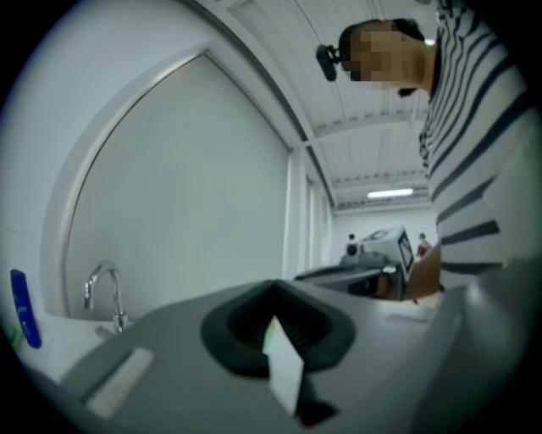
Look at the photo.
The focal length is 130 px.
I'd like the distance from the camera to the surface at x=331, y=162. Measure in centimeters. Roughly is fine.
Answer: Its depth is about 229 cm.
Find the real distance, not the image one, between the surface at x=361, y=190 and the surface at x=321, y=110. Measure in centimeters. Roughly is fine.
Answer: Straight line: 258 cm.
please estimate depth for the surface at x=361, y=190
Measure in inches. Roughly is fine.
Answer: I'd estimate 120 in.
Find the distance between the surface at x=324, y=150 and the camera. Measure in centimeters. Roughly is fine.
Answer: It's 203 cm away.
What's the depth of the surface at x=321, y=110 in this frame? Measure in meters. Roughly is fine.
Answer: That's 1.35 m.
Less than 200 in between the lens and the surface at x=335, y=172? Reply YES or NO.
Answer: YES
